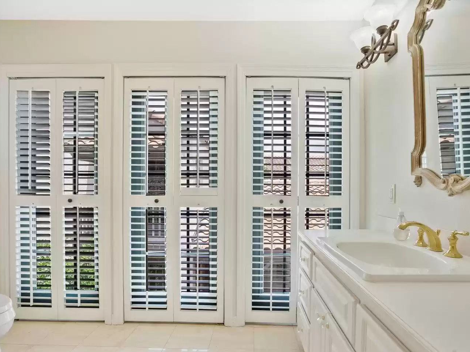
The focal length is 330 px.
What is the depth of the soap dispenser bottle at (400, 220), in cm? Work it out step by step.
Edges: (401, 211), (401, 240)
Actual size ≈ 13.3 cm
Size in pixels = 240 - 211 = 29 px
Distance from the camera = focal length × actual size / size in pixels = 330 × 13.3 / 29 = 151.3 cm
